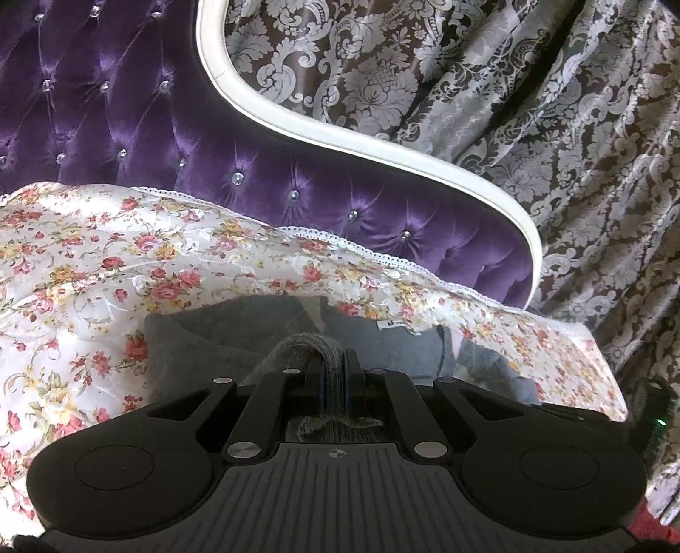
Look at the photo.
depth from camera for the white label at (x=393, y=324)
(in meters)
0.352 meters.
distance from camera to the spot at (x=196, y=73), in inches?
13.8 inches.
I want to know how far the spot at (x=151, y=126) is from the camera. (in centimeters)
35.3 centimeters.
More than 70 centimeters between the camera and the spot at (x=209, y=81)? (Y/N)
N.
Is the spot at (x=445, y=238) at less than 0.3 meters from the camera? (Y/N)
N.
